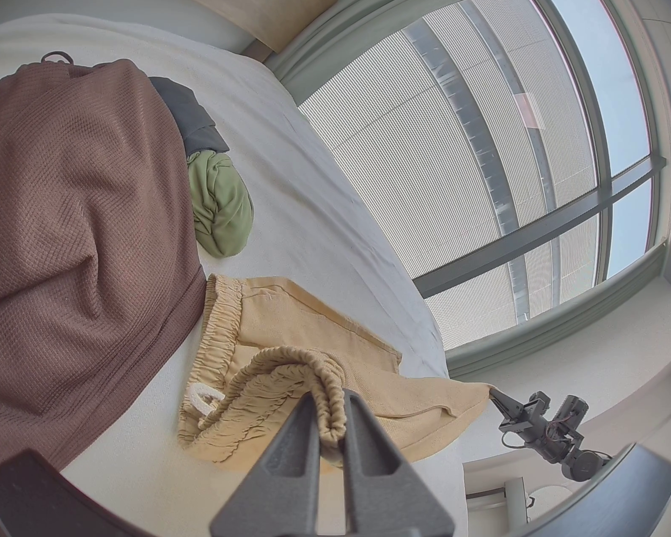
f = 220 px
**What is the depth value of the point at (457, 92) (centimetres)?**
86.3 centimetres.

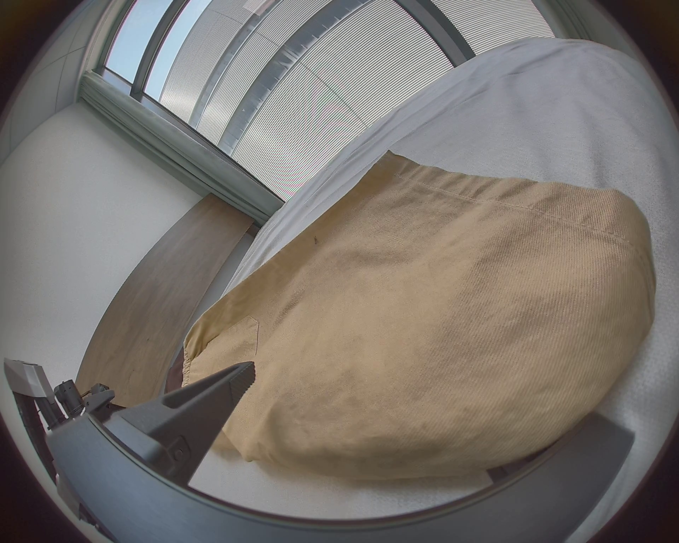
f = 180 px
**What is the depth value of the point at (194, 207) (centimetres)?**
96.3 centimetres.

